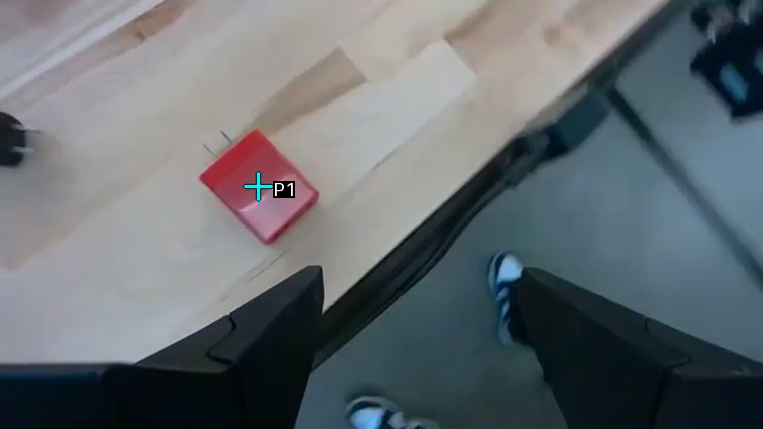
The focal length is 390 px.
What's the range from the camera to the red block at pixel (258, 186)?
8.9in
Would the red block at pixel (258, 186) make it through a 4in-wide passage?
yes
